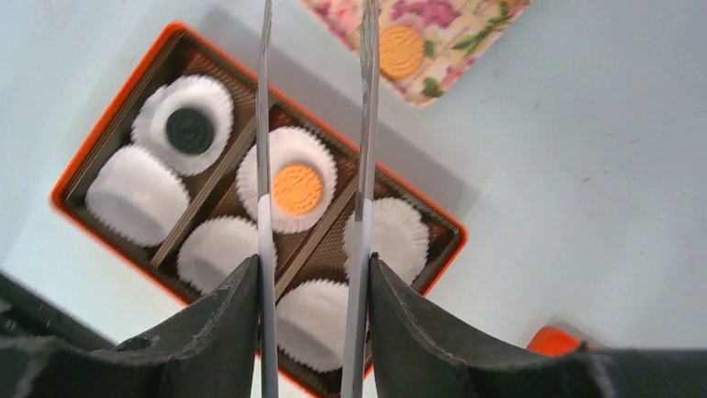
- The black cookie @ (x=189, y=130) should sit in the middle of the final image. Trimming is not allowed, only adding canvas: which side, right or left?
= left
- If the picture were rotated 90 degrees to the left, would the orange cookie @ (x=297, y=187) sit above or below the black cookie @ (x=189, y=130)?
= above
